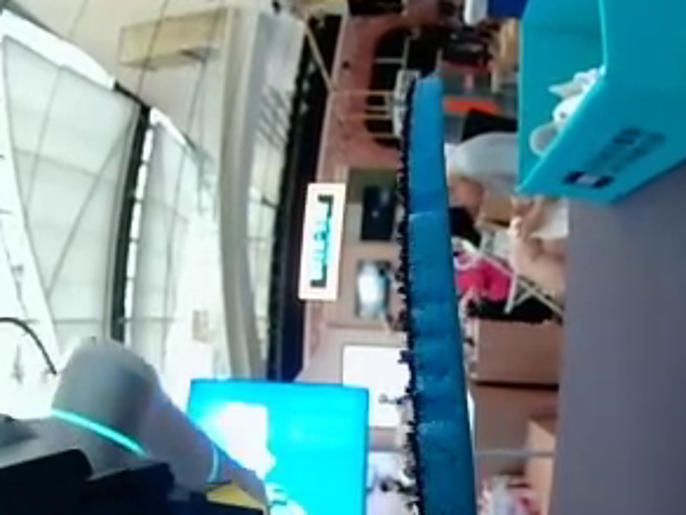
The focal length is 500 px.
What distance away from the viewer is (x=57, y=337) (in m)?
4.737

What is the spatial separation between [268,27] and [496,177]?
5.849 m

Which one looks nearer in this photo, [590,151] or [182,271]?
[590,151]

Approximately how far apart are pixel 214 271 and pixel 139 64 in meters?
2.999

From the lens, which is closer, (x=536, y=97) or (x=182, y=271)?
(x=536, y=97)

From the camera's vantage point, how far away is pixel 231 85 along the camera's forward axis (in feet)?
20.011

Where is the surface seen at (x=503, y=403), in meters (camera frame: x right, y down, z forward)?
(0.901, 0.816, 2.596)

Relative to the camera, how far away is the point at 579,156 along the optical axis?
0.484 meters

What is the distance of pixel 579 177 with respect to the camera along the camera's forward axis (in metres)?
0.551

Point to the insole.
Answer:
[428,377]

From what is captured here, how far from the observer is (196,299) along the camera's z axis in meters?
6.282

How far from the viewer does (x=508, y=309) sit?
10.090ft

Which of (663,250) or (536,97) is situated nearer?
(663,250)

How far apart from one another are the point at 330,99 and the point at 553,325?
544.6 centimetres

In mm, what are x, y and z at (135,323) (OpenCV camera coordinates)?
(-2669, 684, 5885)

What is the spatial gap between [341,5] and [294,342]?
4769 millimetres

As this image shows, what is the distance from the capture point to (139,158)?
5.948 m

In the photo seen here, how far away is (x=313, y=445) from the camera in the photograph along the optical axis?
4.899 ft
